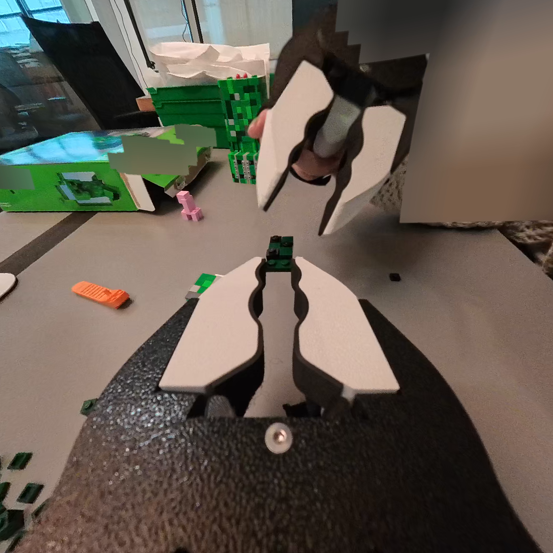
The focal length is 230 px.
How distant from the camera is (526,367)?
0.525 feet

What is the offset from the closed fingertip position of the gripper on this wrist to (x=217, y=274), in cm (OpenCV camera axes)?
(-6.4, 0.7, 10.9)

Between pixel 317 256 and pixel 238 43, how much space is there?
433.2 cm

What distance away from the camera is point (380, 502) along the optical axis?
0.135 feet

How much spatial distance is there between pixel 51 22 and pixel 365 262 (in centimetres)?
153.7

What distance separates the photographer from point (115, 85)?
1137mm

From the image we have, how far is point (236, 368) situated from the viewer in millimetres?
68

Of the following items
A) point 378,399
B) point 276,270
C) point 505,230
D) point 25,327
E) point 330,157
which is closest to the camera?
point 378,399

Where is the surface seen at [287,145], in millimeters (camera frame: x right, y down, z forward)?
(6, -72, 127)

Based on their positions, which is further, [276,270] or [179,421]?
[276,270]

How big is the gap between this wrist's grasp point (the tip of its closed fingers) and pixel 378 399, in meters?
0.097

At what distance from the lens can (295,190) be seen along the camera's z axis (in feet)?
1.281

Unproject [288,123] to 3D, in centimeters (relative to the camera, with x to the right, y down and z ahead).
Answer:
(0.7, -8.5, 12.9)

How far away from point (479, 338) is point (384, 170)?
14.9cm

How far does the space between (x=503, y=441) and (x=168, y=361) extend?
0.610ft

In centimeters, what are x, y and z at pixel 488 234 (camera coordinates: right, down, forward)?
(24.4, -4.9, 26.7)

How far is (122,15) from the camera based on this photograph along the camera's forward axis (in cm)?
292.6

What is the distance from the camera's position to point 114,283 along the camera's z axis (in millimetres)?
255

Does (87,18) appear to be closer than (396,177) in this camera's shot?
No

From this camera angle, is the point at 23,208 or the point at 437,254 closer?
the point at 437,254

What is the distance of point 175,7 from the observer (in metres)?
2.948

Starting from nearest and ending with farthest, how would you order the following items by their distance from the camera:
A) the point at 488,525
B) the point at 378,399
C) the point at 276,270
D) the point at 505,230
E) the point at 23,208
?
1. the point at 488,525
2. the point at 378,399
3. the point at 276,270
4. the point at 505,230
5. the point at 23,208

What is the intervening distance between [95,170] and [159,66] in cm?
35.3

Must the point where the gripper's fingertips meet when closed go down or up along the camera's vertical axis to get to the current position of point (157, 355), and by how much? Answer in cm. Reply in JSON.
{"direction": "down", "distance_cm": 3.3}

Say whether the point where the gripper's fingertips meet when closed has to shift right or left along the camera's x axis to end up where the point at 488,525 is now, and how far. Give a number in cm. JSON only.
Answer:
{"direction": "right", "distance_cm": 3.6}

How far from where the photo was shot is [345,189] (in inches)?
5.03

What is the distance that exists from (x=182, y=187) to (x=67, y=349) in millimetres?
282
